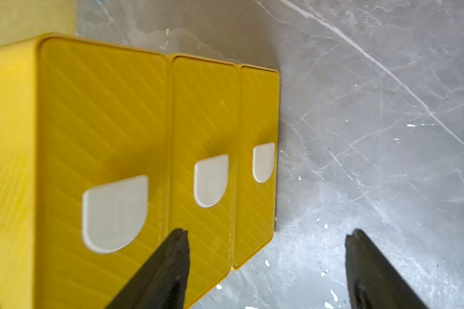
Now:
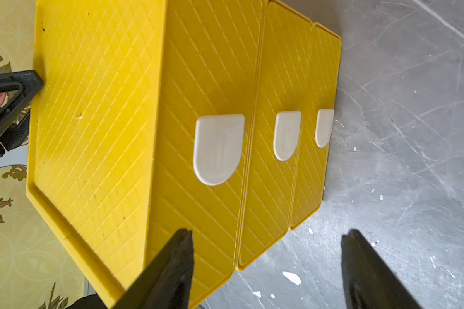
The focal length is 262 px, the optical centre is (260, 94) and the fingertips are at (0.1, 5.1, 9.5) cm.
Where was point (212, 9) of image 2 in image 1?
[98, 82]
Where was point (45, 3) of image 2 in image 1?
out of view
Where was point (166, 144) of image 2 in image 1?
[51, 220]
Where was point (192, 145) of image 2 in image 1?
[81, 218]
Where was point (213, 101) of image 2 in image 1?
[110, 167]
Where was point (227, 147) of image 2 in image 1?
[127, 211]
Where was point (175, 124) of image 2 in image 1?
[62, 199]
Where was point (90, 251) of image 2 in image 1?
out of view
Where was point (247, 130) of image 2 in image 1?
[158, 187]
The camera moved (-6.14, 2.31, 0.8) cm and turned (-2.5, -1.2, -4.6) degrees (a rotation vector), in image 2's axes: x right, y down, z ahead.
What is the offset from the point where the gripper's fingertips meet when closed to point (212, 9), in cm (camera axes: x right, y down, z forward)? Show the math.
Match in image 1: (98, 82)
Lens distortion: small
Without the rotation = (98, 82) rotated by (2.5, 1.2, 4.6) degrees = (107, 58)
Shift in x = 107 - 212 = -105 px
Pixels from centre = 107 - 260 = -153 px
Depth = (focal length * move right - pixels from centre * move ahead) / shift = (262 * (-6.14) - (-153) * 0.8) / (-105) = (-1608.68 - (-122.4)) / (-105) = -1486.28 / (-105) = 14.2 cm
Right of the camera: about -2.6 cm
Down from the camera: about -4.3 cm
From the fingertips = (right, down, depth) - fingertips = (-2.6, -4.3, 14.2) - (0.1, 5.1, 9.5) = (-2.7, -9.4, 4.7) cm
Would the fingertips close on that exact spot? no
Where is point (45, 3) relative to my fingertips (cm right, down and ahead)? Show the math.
Match in image 1: out of view, so can't triangulate
Estimated depth: about 22.9 cm
Right of the camera: about -18.9 cm
Down from the camera: about -7.5 cm
From the fingertips = (right, down, depth) - fingertips = (-18.9, -7.5, 22.9) - (0.1, 5.1, 9.5) = (-19.0, -12.6, 13.4) cm
Would the fingertips close on that exact spot? no
